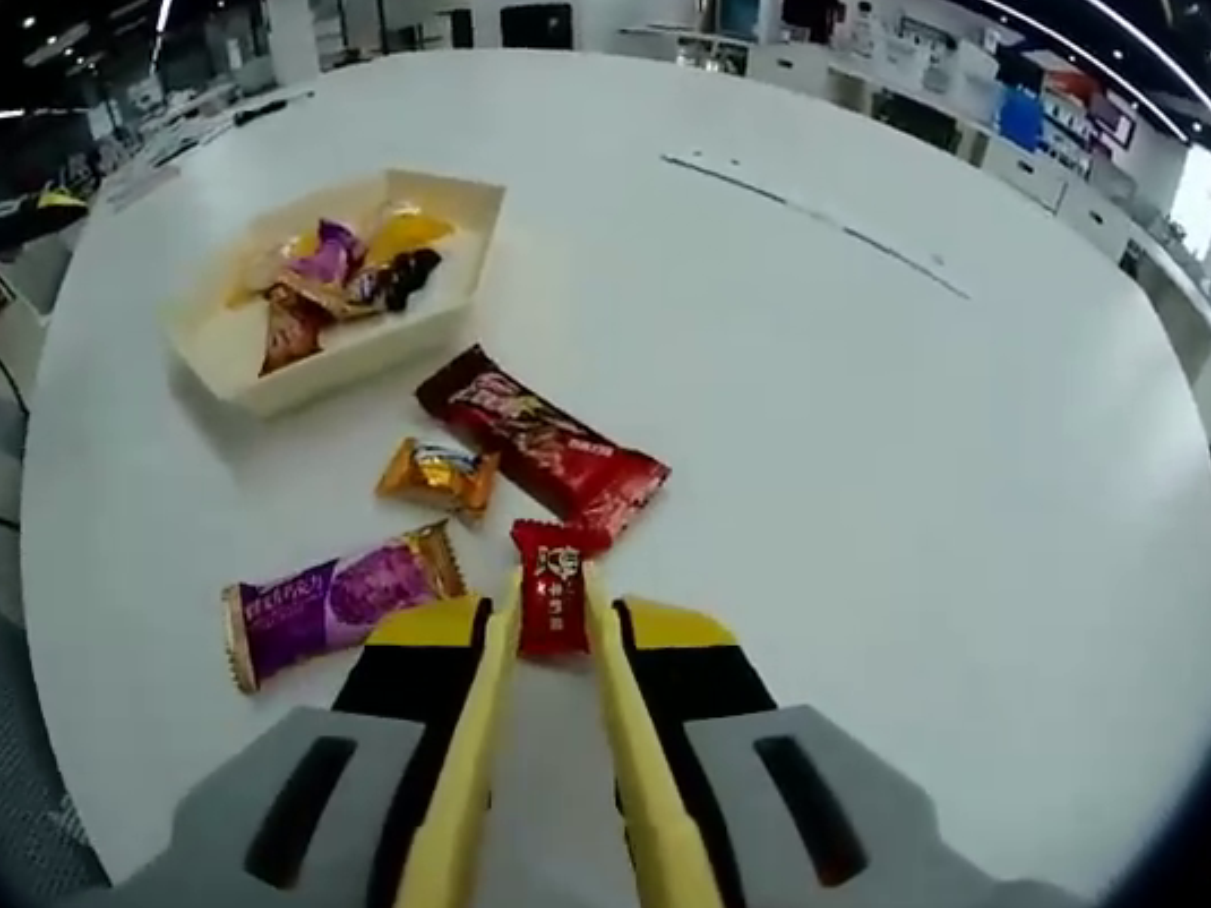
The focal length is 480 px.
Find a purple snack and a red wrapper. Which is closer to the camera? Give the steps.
Purple snack: at (324, 607), depth ~ 12.1 cm
Red wrapper: at (596, 483), depth ~ 15.4 cm
Compare the depths: 12.1 < 15.4
Answer: purple snack
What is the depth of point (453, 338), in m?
0.225
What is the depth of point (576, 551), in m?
0.139
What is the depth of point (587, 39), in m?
2.236
